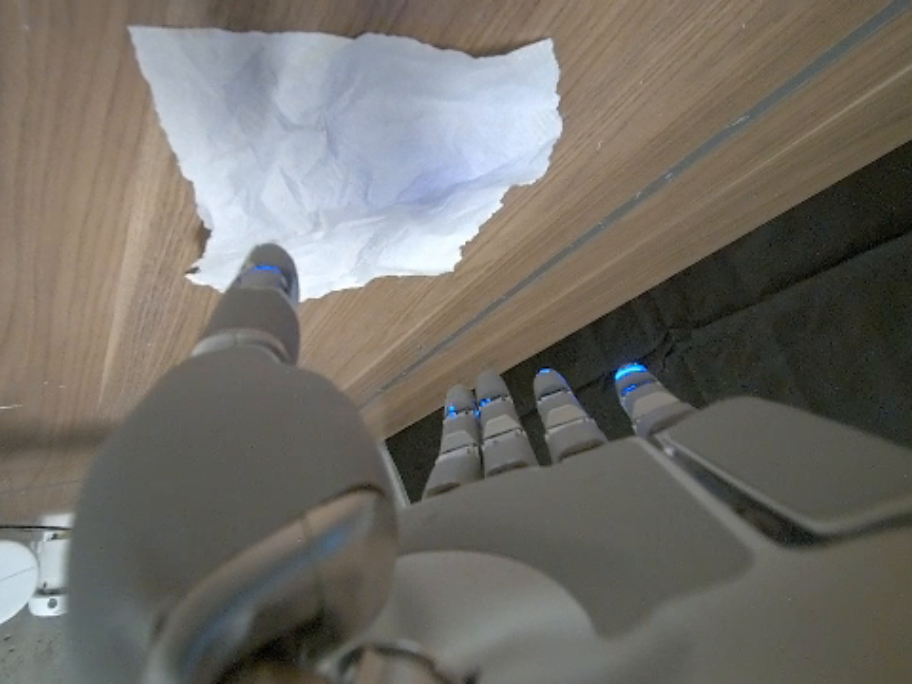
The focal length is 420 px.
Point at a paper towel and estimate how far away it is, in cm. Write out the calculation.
Position in the image: (358, 143)
Edge pixels: (178, 160), (541, 172)
Span in the image = sqrt((541 - 178)**2 + (172 - 160)**2) = 363 px
True span ~ 20.4 cm
Depth = focal length * true span / span in the image = 420 * 20.4 / 363 = 23.6 cm
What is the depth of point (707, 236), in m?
0.49
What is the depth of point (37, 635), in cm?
69.8
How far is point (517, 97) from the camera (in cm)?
22.1
